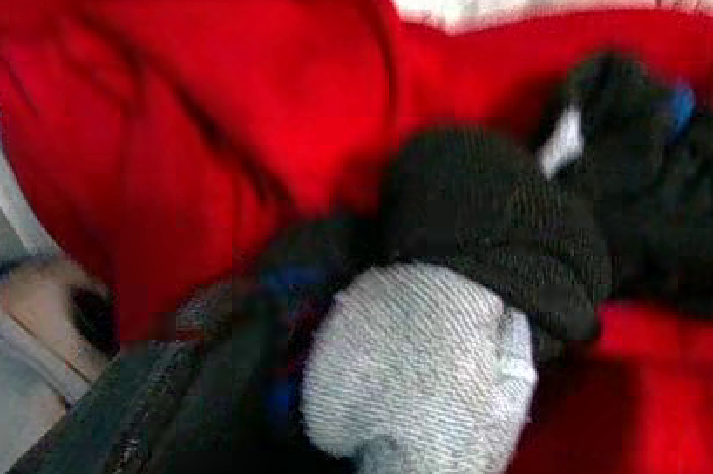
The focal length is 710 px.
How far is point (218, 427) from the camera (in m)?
0.075
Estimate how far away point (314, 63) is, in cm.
13.4
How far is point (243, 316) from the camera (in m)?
0.086
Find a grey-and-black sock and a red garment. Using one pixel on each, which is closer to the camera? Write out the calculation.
Grey-and-black sock: pixel (438, 359), depth ≈ 8.4 cm
Red garment: pixel (126, 100), depth ≈ 13.5 cm
Comparison: 8.4 < 13.5
Answer: grey-and-black sock
